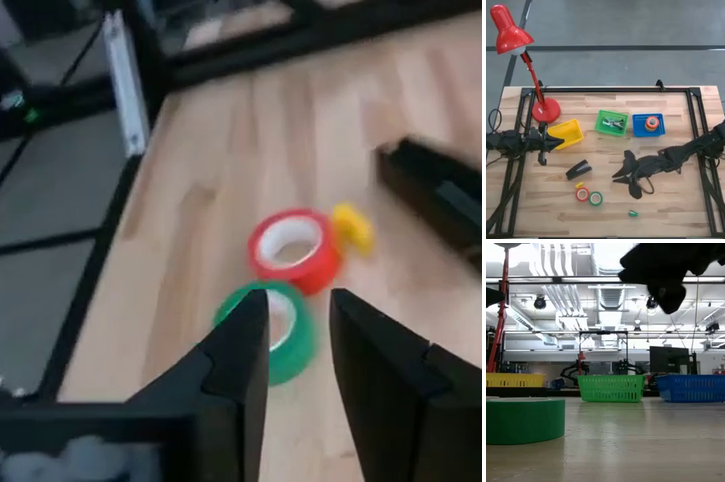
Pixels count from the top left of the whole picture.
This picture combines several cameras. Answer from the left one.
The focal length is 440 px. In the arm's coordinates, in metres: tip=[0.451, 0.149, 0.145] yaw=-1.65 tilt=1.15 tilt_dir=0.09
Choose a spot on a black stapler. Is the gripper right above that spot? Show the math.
Black stapler: pixel (460, 208)
Spot straight below the gripper: (396, 478)
Error right in the picture ≈ 0.070 m
Error up in the picture ≈ 0.137 m
Picture right, in the arm's axes = (cos(yaw), sin(yaw)) = (cos(-1.65), sin(-1.65)) = (-0.079, -0.997)
Picture up, in the arm's axes = (-sin(yaw), cos(yaw)) = (0.997, -0.079)
Move = error right * picture right + error up * picture up = 0.070 * (-0.079, -0.997) + 0.137 * (0.997, -0.079) = (0.131, -0.081) m
New position = tip + move = (0.451, 0.149) + (0.131, -0.081) = (0.582, 0.068) m
Distance to move = sqrt(0.131^2 + (-0.081)^2) = 0.154 m
Lined up (within 0.02 m)? 0.154 >= 0.02, so no
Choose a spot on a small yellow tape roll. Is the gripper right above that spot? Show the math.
Small yellow tape roll: pixel (351, 229)
Spot straight below the gripper: (396, 478)
Error right in the picture ≈ 0.002 m
Error up in the picture ≈ 0.151 m
Picture right, in the arm's axes = (cos(yaw), sin(yaw)) = (cos(-1.65), sin(-1.65)) = (-0.079, -0.997)
Picture up, in the arm's axes = (-sin(yaw), cos(yaw)) = (0.997, -0.079)
Move = error right * picture right + error up * picture up = 0.002 * (-0.079, -0.997) + 0.151 * (0.997, -0.079) = (0.150, -0.014) m
New position = tip + move = (0.451, 0.149) + (0.150, -0.014) = (0.601, 0.135) m
Distance to move = sqrt(0.150^2 + (-0.014)^2) = 0.151 m
Lined up (within 0.02 m)? 0.151 >= 0.02, so no
